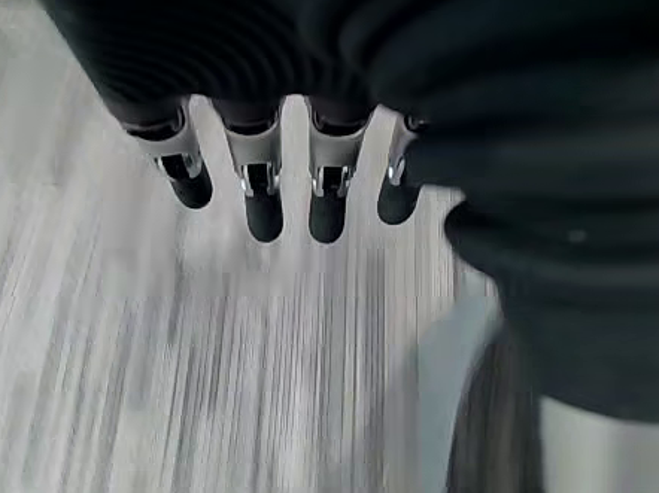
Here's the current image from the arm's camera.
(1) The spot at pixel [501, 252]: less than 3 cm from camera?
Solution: no
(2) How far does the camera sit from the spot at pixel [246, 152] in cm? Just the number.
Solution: 14.4
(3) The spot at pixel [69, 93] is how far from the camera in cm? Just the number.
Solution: 81.3
